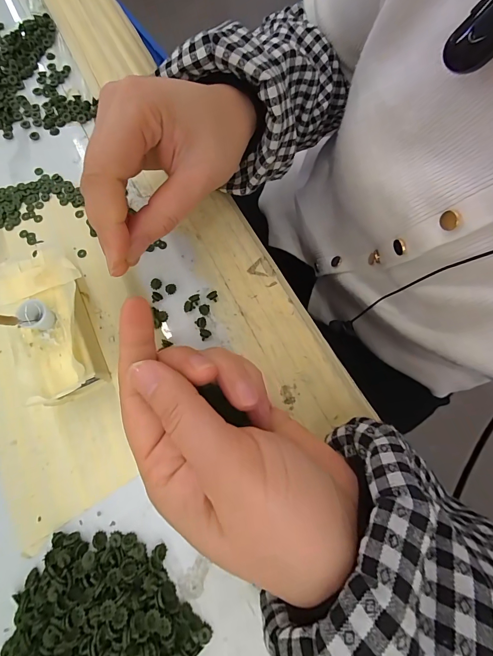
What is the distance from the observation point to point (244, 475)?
4.97 inches

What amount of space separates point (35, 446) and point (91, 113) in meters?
0.24

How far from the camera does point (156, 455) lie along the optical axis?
0.14m

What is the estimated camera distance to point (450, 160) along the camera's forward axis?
0.579 ft

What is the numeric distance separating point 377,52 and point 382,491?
231mm

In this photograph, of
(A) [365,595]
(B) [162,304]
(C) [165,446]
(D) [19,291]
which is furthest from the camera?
(B) [162,304]

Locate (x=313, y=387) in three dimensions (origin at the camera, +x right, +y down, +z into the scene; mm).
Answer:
(37, 31, 216)

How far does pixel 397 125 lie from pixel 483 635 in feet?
0.71

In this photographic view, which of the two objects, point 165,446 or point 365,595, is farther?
point 165,446

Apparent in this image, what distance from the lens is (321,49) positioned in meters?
0.23

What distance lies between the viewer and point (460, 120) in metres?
0.17

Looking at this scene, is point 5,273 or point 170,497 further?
point 5,273

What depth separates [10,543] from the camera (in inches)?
7.01

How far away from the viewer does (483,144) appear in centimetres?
16.5

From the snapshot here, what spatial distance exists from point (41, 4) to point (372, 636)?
0.47 meters

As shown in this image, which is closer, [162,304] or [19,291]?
[19,291]

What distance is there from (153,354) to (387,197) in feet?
0.56

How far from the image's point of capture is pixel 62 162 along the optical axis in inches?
8.56

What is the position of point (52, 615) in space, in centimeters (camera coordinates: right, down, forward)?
(-9.2, 12.9, 16.9)

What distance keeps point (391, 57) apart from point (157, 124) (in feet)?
0.48

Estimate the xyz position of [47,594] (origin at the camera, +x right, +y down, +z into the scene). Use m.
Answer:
(-0.097, 0.122, 0.170)

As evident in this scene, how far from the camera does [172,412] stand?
0.13 metres

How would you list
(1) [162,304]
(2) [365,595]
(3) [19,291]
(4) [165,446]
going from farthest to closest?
(1) [162,304] > (3) [19,291] > (4) [165,446] > (2) [365,595]
